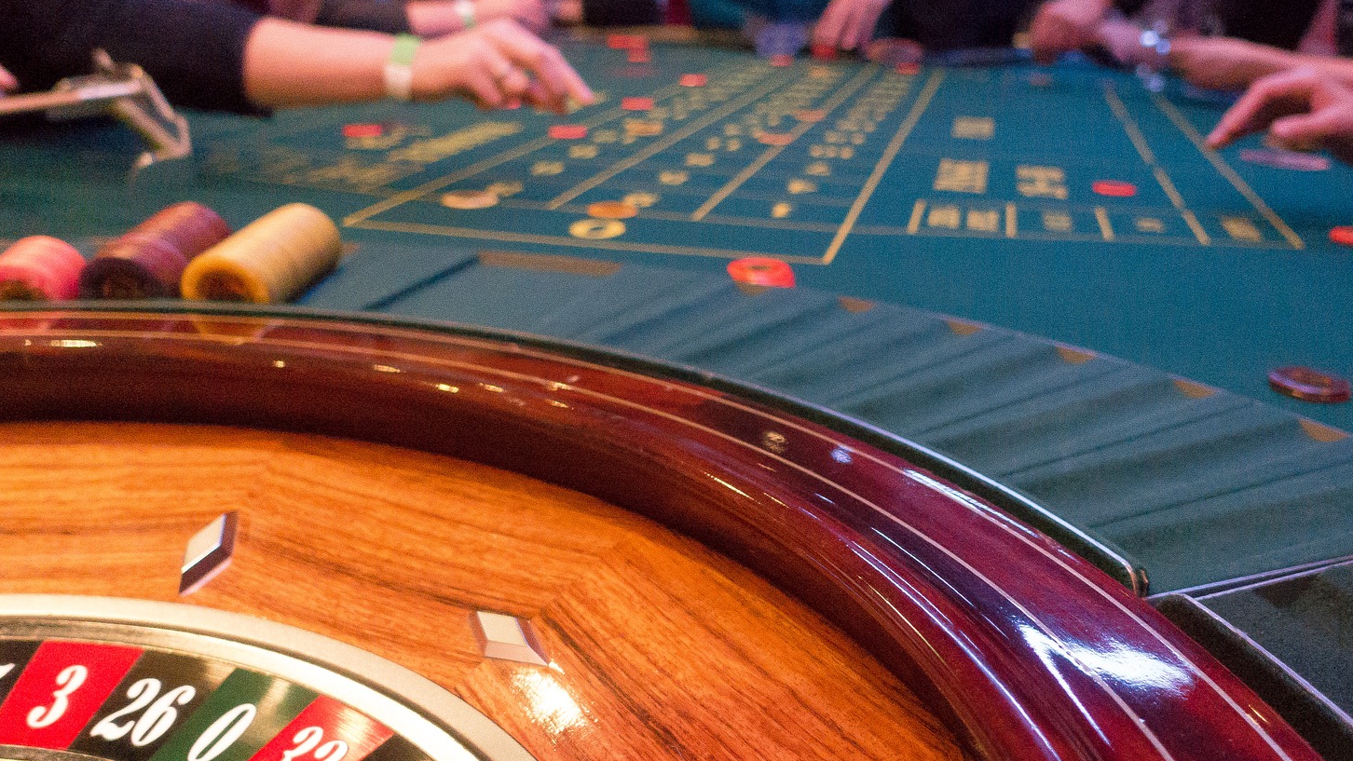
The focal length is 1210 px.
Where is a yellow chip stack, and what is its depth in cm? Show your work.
Pixel: (266, 259)
Opposite edges: (181, 292), (340, 230)
Apparent span = √((340 - 181)² + (292 - 230)²) = 171 px
Real span ≈ 7.0 cm
Depth = focal length · real span / apparent span = 1210 · 7.0 / 171 = 49.5 cm
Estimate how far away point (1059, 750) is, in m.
0.248
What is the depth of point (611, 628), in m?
0.335
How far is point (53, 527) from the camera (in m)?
0.374
